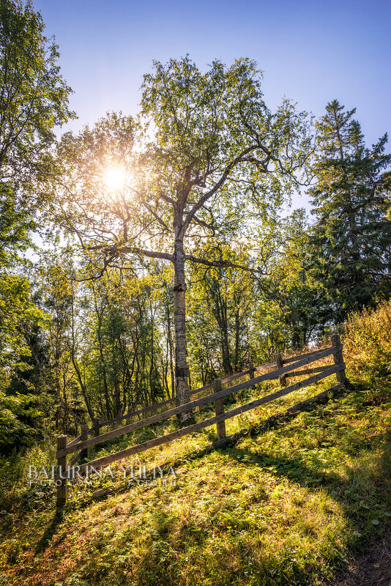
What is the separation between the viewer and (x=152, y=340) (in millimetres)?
26031

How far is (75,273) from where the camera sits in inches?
458

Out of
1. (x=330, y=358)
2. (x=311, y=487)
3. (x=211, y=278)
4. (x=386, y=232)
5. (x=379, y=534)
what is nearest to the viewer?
(x=379, y=534)

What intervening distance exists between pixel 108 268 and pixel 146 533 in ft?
33.8

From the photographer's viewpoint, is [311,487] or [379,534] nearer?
[379,534]

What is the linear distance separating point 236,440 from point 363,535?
3893 millimetres

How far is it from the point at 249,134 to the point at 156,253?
7.21 metres

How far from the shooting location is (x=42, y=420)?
62.2 ft

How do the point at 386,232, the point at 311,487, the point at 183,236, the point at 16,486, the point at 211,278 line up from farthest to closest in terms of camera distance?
1. the point at 211,278
2. the point at 386,232
3. the point at 183,236
4. the point at 16,486
5. the point at 311,487

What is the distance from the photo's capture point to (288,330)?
24297 mm

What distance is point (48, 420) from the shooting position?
62.7 feet

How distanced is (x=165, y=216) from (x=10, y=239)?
7.59 meters

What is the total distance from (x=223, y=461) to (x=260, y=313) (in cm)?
2088

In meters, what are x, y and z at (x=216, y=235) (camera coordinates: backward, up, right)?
(-13.27, 2.93, 1.07)

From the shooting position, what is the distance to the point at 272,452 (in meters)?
5.80

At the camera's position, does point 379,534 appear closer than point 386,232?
Yes

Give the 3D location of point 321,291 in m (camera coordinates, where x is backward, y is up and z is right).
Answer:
(-20.22, 0.14, 9.77)

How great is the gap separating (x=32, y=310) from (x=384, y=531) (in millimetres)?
11787

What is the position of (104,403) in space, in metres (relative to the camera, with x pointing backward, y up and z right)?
(-39.09, -16.57, -13.71)

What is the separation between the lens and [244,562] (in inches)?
124

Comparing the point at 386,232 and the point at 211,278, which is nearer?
the point at 386,232

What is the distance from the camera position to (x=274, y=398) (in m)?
7.04

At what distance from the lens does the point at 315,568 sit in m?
2.94
